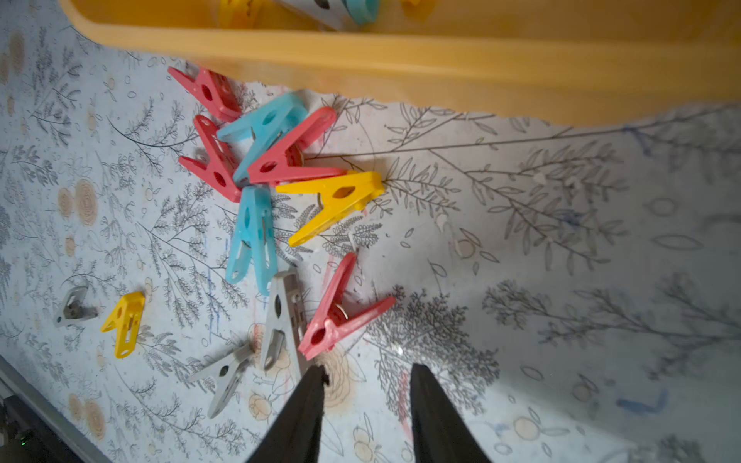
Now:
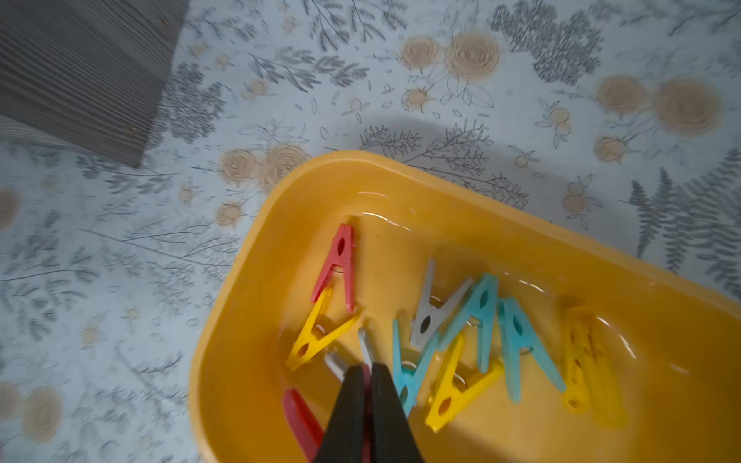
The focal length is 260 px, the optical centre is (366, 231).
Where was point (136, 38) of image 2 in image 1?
out of view
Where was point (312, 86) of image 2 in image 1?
out of view
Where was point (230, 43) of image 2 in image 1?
out of view
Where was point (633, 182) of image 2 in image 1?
out of view
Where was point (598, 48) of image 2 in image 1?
out of view
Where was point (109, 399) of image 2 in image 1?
[117, 169]
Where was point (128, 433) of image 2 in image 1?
[136, 191]
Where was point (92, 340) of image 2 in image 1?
[94, 124]
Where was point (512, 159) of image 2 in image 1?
out of view
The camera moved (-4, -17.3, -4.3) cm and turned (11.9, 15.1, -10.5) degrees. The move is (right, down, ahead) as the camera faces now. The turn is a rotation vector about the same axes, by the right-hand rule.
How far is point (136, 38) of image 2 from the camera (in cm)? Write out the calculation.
In image 1: out of view, so can't triangulate
Depth by eye ≈ 21.4 cm
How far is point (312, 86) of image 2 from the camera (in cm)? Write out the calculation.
In image 1: out of view, so can't triangulate
Depth by eye ≈ 22.2 cm
